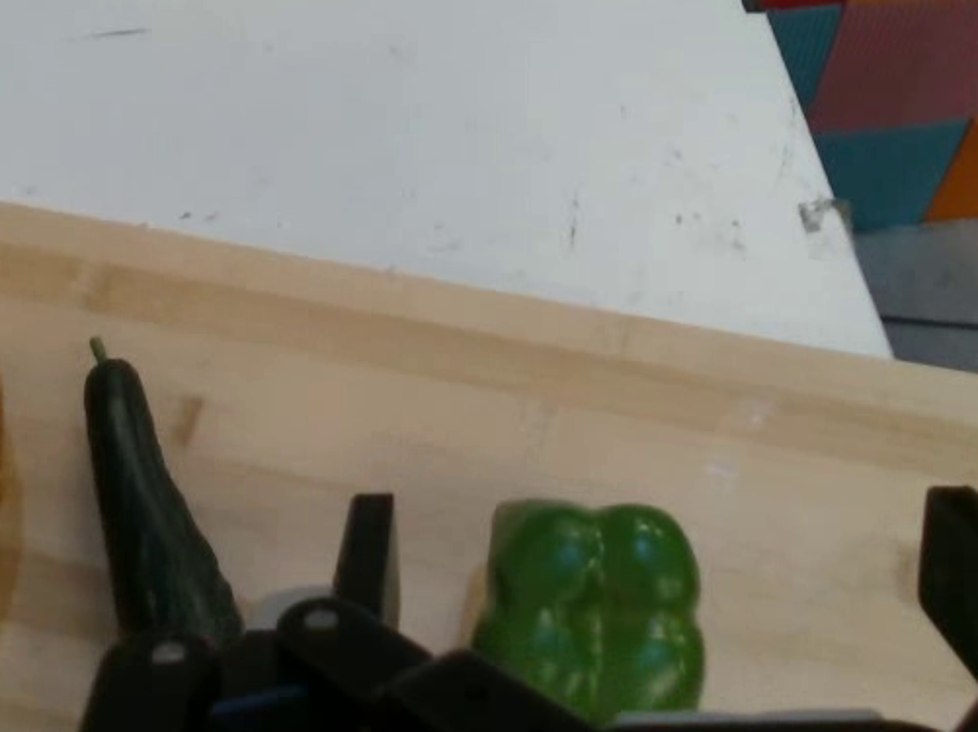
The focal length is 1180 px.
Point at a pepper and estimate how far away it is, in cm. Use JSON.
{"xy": [592, 608], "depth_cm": 29.7}
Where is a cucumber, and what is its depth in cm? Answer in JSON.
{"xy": [153, 496], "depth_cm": 37.6}
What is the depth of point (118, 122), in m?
0.53
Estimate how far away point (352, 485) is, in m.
0.41
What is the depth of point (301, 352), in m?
0.44
